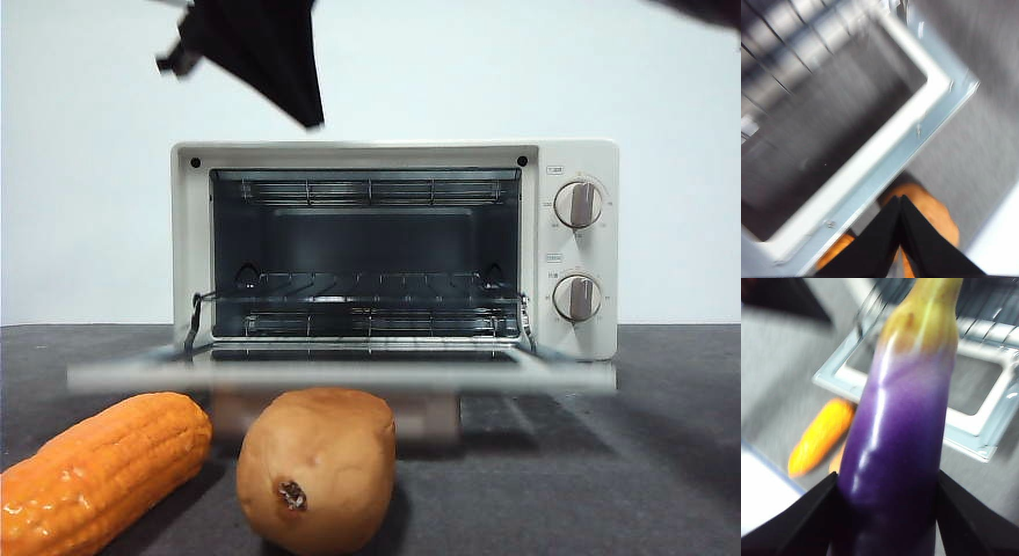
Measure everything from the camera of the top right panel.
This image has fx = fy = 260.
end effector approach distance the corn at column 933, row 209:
13.1 centimetres.
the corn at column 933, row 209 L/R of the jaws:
Right.
